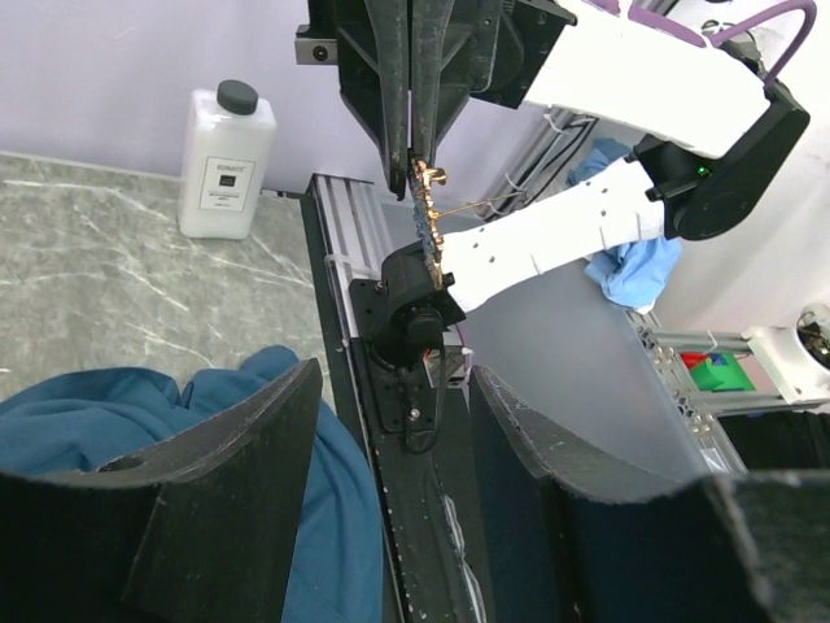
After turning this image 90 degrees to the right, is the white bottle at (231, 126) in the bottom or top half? Top
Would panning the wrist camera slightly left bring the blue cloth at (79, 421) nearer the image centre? Yes
